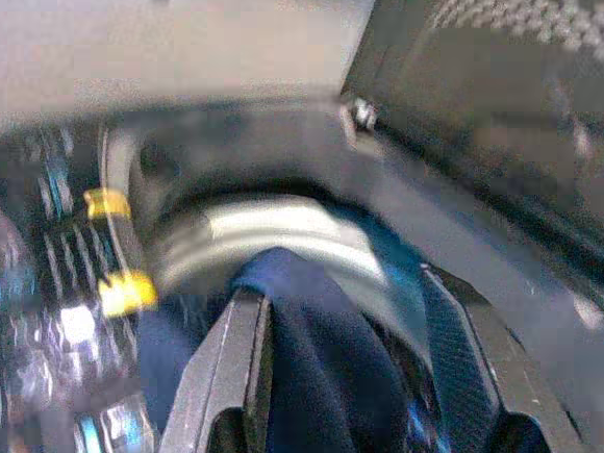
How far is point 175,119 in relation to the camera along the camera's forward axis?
395 mm

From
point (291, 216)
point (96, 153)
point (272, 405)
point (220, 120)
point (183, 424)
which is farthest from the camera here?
point (291, 216)

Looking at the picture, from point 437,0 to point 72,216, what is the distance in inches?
14.30

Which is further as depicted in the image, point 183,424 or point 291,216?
point 291,216

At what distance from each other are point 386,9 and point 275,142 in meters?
0.180

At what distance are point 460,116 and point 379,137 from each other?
8.7 centimetres

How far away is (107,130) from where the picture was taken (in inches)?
14.15

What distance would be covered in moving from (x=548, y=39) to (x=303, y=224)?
0.301 metres

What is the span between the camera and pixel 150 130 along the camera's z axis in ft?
1.244

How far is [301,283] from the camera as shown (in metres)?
0.106

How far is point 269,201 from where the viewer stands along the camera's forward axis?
19.58 inches

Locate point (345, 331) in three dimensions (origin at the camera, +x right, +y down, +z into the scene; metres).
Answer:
(0.011, 0.028, 0.112)

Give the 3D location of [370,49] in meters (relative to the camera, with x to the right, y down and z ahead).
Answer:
(0.075, -0.193, 0.457)

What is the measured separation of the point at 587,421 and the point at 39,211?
40.3 cm

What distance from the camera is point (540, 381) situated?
0.071 meters

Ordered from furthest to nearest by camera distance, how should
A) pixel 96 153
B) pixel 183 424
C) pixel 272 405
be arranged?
1. pixel 96 153
2. pixel 272 405
3. pixel 183 424

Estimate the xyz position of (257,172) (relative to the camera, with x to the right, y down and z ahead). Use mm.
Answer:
(-49, -60, 466)

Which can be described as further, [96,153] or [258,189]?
[258,189]

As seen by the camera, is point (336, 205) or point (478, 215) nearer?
point (478, 215)

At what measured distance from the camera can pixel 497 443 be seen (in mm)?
69

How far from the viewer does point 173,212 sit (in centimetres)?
41.1

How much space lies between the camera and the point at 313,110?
0.463m

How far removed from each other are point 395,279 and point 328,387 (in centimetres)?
38.9
